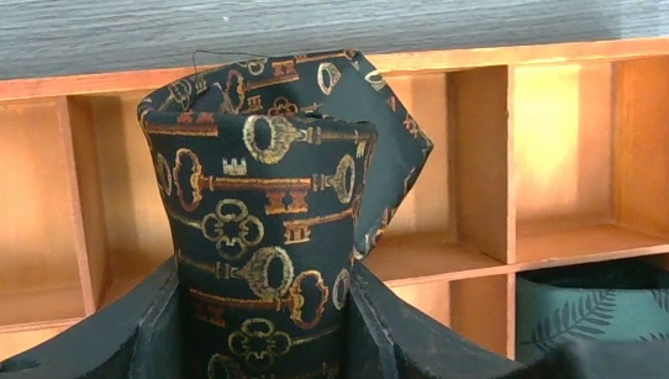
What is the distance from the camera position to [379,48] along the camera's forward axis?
24.9cm

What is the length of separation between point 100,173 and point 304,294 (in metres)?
0.153

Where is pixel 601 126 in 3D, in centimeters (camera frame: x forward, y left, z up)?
(28.0, -13.1, 3.1)

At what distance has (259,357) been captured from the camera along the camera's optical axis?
105 millimetres

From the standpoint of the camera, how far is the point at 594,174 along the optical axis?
0.929ft

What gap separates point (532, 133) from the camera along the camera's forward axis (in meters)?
0.271

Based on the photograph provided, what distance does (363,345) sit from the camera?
0.303 feet

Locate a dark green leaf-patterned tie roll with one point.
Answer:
(600, 311)

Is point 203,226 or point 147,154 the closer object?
point 203,226

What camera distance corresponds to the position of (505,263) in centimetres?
22.8

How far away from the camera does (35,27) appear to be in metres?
0.210

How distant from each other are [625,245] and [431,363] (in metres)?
0.211

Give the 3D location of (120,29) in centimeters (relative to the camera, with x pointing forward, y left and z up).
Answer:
(21.9, 9.2, 6.9)

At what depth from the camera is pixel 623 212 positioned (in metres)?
0.280

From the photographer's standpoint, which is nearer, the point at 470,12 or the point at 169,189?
the point at 169,189

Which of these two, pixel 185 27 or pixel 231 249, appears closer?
pixel 231 249

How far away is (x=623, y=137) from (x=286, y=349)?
0.767 feet

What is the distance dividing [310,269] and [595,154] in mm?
225
